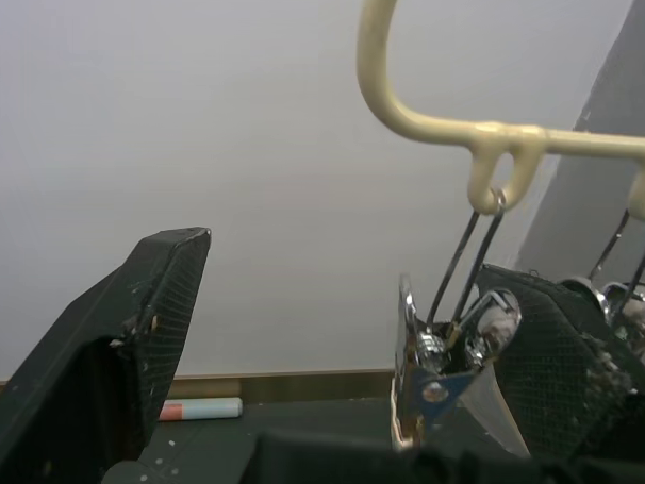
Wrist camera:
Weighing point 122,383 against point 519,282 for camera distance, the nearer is point 122,383.
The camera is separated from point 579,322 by seven centimetres.
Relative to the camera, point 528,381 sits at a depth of eight centimetres.
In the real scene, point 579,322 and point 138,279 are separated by eight centimetres, point to point.
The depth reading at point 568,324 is seven centimetres.
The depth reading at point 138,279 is seven centimetres.
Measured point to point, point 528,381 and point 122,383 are eight centimetres apart.
